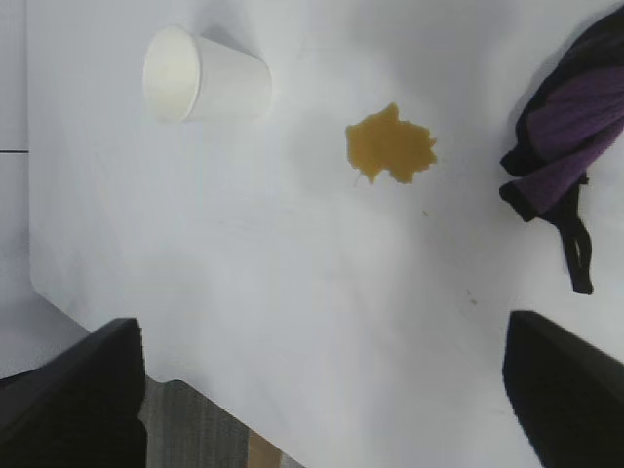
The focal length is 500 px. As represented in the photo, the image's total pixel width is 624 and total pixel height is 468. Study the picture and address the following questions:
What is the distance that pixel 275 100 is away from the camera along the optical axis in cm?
40.3

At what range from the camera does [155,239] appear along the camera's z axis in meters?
0.52

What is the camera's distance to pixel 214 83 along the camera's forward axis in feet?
1.13

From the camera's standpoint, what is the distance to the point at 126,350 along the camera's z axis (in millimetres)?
111

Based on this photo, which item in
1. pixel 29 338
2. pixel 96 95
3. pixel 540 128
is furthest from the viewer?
pixel 29 338

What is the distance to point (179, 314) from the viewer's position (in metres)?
0.50

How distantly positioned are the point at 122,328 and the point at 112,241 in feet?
1.67

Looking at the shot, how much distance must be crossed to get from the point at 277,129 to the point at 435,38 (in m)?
0.15

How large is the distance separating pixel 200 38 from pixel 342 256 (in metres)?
0.18

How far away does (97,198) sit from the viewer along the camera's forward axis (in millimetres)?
600

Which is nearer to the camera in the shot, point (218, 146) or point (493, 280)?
point (493, 280)

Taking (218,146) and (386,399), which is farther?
(218,146)

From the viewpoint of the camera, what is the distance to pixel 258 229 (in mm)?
422

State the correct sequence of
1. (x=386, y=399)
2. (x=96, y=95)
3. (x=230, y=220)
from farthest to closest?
(x=96, y=95) > (x=230, y=220) > (x=386, y=399)

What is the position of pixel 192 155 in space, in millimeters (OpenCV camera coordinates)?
(-117, -64, 478)

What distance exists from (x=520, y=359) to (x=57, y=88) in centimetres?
69.3

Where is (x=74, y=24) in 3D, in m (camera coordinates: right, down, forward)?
(-0.296, -0.244, 0.620)

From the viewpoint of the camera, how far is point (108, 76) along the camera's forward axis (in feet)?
1.88

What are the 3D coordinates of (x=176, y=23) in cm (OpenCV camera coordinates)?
(-13.3, -19.1, 48.3)

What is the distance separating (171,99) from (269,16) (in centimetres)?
10.7

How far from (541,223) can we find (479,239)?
0.04 meters

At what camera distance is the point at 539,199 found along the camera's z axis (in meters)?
0.24
